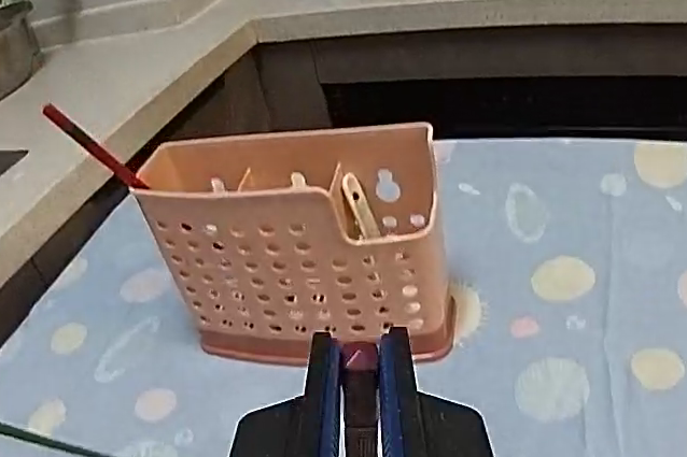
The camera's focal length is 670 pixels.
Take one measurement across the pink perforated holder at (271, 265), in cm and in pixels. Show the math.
Actual span ~ 15.5 cm
Edges: (286, 133), (302, 362)
Span in the image = sqrt((302 - 286)**2 + (362 - 133)**2) = 230 px
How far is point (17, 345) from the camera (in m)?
0.512
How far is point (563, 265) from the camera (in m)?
0.479
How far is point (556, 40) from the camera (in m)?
0.845
